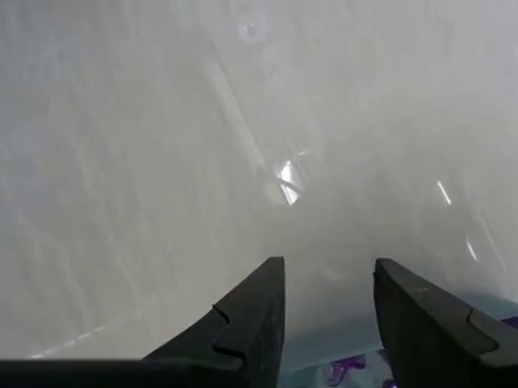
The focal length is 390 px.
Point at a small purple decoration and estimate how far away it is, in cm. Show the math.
Position in the image: (340, 366)
Edge pixels: (326, 379), (363, 354)
Span in pixels = sqrt((363 - 326)^2 + (379 - 354)^2) = 45 px
Real span ≈ 2.3 cm
Depth = focal length * real span / span in pixels = 390 * 2.3 / 45 = 19.9 cm
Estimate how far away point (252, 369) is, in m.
0.06
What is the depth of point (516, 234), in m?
0.19
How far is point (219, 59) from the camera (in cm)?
20.4
